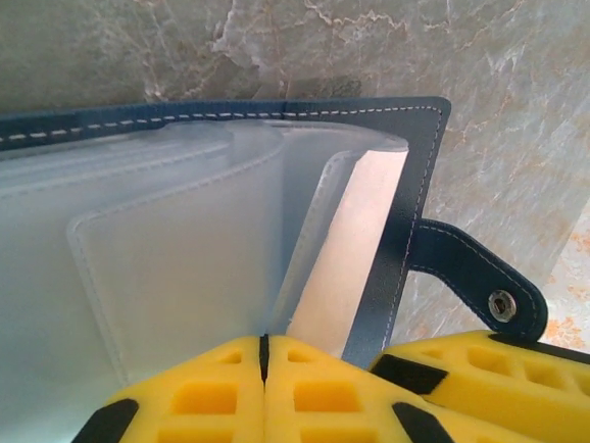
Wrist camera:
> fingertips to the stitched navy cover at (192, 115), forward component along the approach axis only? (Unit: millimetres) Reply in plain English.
13 mm ahead.
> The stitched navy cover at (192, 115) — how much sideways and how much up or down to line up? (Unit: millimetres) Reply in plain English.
Correction is 15 mm left and 53 mm up.
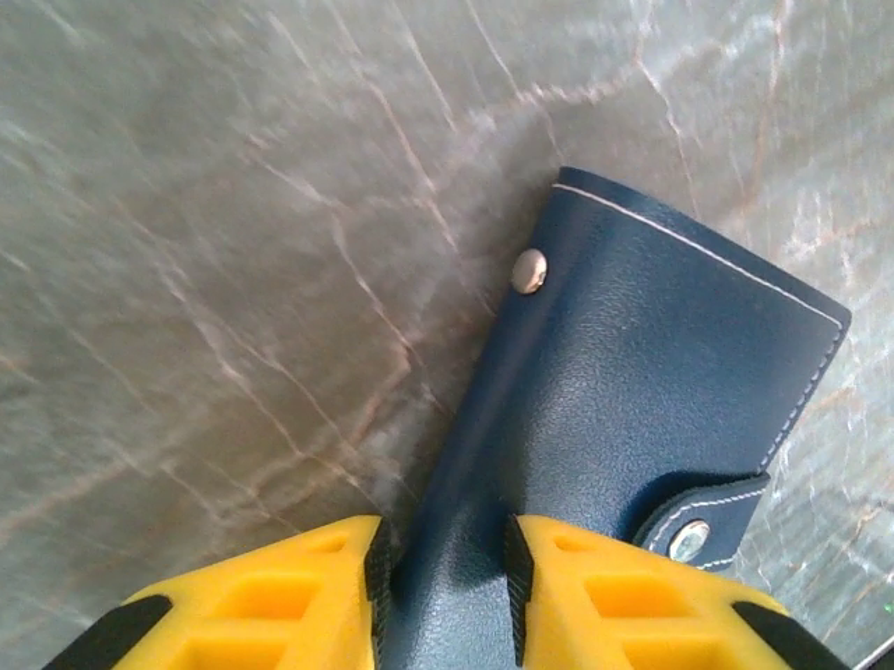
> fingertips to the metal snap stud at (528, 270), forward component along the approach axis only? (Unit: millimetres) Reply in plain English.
7 mm ahead.
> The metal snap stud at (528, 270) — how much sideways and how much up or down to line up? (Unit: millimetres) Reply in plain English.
Correction is 11 mm right and 46 mm up.
